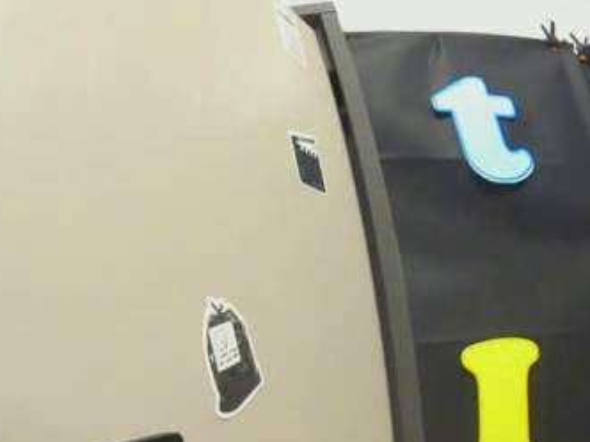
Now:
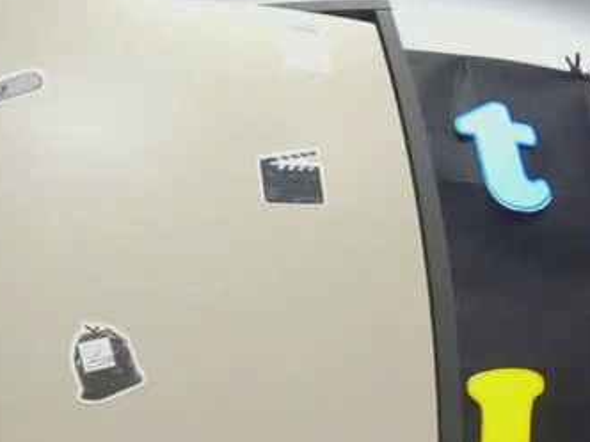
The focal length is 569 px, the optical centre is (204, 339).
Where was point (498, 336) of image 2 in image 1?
[490, 307]
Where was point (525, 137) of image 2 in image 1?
[503, 109]
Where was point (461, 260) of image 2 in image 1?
[447, 235]
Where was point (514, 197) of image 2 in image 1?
[495, 169]
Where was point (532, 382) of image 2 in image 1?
[527, 350]
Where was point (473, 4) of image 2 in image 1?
out of view
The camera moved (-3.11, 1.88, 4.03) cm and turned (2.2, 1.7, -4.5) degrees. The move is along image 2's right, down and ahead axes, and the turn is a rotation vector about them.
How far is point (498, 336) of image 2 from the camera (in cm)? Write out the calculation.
Match in image 1: (490, 307)
Lens distortion: too large to triangulate
Depth by eye ≈ 95.2 cm
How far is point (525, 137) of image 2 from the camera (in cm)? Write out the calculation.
Match in image 1: (503, 109)
Lens distortion: too large to triangulate
Depth by eye ≈ 99.0 cm
